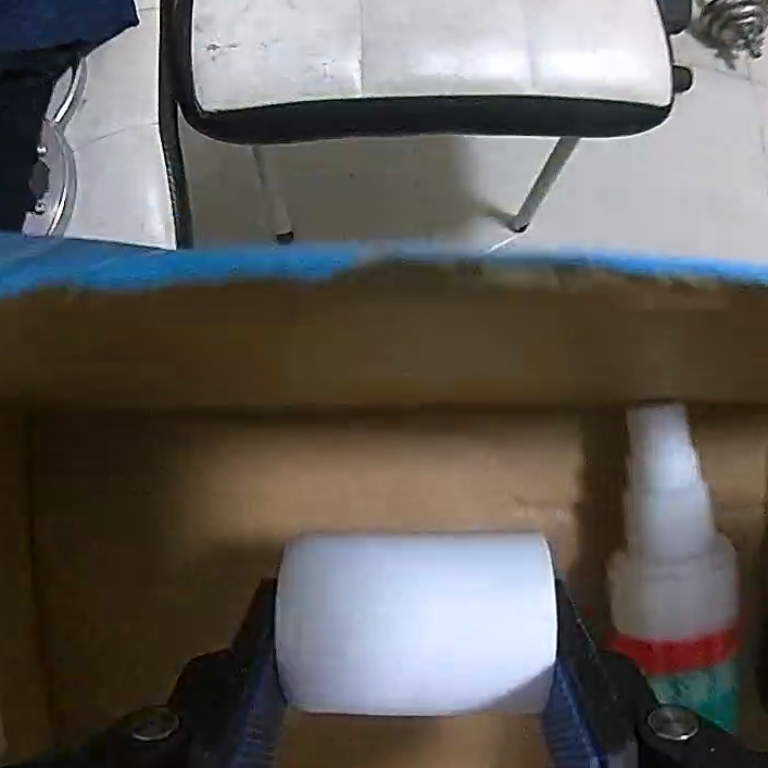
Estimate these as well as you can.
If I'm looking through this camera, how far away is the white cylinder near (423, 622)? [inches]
It's roughly 3.7 in from the lens.
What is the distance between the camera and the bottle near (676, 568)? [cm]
Its depth is about 14.3 cm.
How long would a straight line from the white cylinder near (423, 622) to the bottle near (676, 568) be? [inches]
Best guess: 3.0 in.
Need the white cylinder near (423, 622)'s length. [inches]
close to 1.7 in
